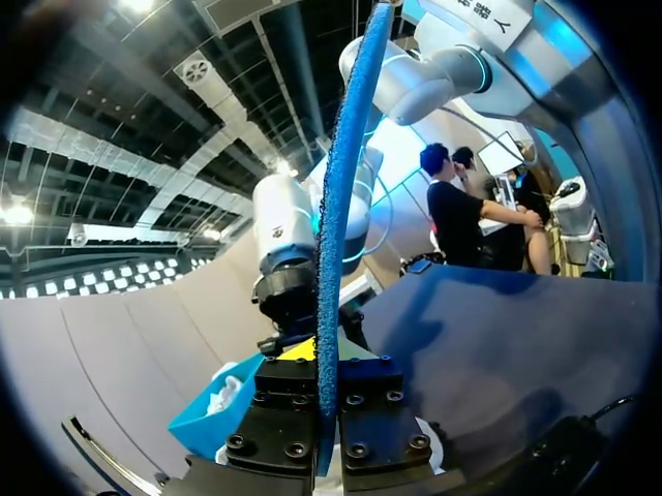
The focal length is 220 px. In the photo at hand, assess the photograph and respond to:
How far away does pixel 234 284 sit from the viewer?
99.66 inches

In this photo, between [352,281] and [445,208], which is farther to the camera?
[352,281]

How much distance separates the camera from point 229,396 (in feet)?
1.662

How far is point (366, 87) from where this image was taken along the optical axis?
54 millimetres

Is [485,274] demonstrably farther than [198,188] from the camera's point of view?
No

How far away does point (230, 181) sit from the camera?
19.267ft

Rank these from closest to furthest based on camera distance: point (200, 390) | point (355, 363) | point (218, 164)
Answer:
point (355, 363), point (200, 390), point (218, 164)

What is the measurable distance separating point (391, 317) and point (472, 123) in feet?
1.898

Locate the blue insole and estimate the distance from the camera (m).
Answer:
(336, 238), 0.065 m

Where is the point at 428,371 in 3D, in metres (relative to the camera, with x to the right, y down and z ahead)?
(0.175, 0.209, 0.316)

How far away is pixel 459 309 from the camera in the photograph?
41.7cm

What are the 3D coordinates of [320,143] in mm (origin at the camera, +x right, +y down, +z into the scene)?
(-298, -3704, 6727)

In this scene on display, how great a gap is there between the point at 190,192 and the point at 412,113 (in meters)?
6.266

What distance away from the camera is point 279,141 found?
5833mm

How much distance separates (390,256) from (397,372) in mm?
2117

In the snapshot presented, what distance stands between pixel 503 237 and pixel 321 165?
1.601 metres

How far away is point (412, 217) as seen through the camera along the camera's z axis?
2.003m

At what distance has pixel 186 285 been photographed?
86.09 inches
